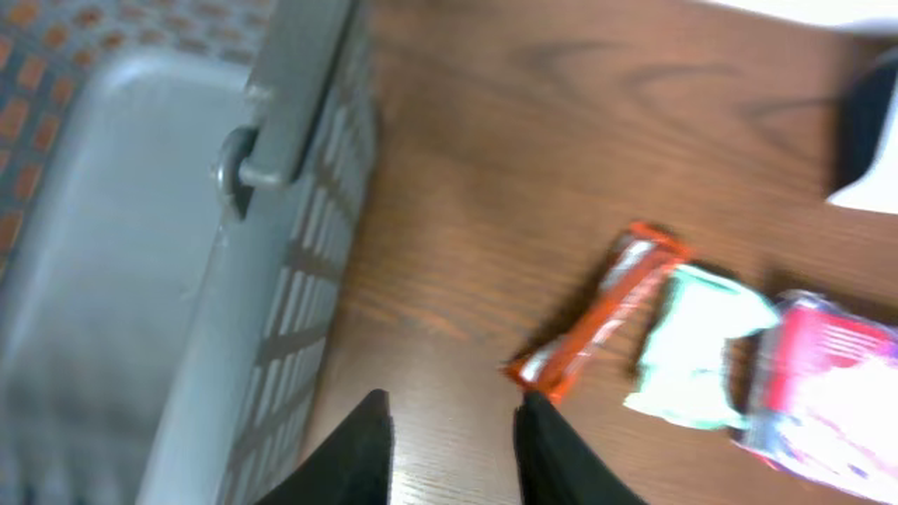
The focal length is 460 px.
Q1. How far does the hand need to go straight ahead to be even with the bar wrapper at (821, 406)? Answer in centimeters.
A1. 16.4 cm

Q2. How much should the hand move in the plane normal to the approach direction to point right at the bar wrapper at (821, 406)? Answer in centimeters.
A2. right: 25.6 cm, down: 16.0 cm

